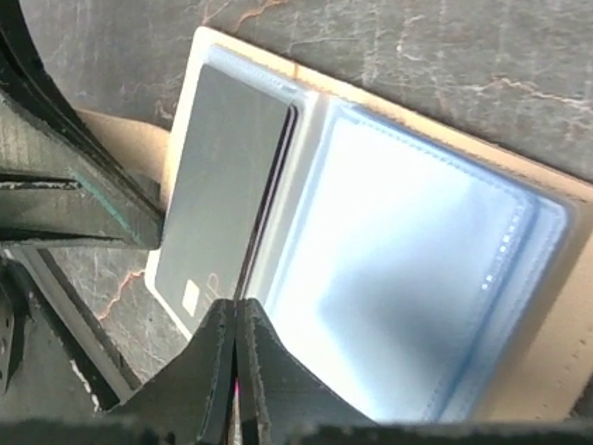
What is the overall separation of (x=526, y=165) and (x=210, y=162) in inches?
4.09

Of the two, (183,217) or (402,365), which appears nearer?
(402,365)

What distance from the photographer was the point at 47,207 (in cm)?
21.8

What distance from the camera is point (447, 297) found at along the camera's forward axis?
13.2cm

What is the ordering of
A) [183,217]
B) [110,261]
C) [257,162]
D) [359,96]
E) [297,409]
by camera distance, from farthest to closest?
1. [110,261]
2. [183,217]
3. [257,162]
4. [359,96]
5. [297,409]

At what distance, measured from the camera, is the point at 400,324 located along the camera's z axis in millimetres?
141

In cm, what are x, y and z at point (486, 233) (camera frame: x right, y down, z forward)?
(3.8, 0.2, 12.8)

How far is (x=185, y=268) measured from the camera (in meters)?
0.210

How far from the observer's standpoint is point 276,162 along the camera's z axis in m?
0.173

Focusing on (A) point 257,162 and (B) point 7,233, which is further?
(B) point 7,233

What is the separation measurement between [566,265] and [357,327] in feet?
0.165

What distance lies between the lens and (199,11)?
0.714 ft

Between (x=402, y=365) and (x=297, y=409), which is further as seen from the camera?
(x=402, y=365)

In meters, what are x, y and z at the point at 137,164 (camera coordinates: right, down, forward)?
(-0.063, -0.023, 0.235)

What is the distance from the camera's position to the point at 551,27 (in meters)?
0.125

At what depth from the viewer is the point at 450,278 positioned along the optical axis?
132mm

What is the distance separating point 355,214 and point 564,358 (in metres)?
0.056

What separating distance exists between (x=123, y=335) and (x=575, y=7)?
0.711 feet

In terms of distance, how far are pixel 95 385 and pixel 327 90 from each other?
202 millimetres

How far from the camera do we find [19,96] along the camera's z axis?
0.203 meters

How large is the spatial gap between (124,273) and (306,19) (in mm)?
144

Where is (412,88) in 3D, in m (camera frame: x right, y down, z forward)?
(0.027, -0.032, 0.149)

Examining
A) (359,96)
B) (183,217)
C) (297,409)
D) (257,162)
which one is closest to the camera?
(297,409)
